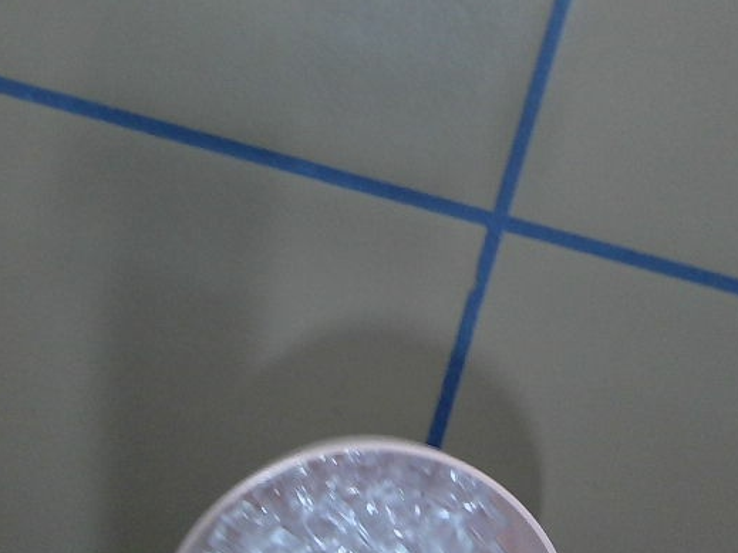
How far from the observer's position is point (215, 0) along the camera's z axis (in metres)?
0.372

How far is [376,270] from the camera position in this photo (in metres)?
0.387

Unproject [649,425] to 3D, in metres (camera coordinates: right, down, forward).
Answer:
(0.170, 0.090, 0.403)

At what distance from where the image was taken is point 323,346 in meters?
0.384

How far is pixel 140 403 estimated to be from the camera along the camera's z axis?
38.3cm

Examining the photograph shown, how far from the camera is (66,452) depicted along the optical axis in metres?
0.385

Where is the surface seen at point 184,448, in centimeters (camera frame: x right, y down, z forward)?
(-10.7, 10.0, 38.3)

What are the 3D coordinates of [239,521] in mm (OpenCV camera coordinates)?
(-66, 125, 338)

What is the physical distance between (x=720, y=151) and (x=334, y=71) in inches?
9.23

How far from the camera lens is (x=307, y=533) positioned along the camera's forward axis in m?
0.341

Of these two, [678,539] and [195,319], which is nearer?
[195,319]

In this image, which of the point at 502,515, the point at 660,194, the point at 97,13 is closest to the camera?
the point at 502,515

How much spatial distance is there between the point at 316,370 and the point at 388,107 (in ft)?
0.521

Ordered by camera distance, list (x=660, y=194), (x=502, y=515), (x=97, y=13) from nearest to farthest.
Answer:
(x=502, y=515) < (x=97, y=13) < (x=660, y=194)

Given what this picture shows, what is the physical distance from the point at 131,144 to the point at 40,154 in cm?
5.2

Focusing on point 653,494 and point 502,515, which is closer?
point 502,515

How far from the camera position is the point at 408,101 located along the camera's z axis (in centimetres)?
38.1

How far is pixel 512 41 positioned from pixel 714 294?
0.195m

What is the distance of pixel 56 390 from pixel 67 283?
63mm

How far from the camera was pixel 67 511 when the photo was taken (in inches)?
15.24

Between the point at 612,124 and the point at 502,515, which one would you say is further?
the point at 612,124

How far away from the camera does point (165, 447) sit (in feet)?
1.258

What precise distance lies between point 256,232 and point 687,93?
0.268m
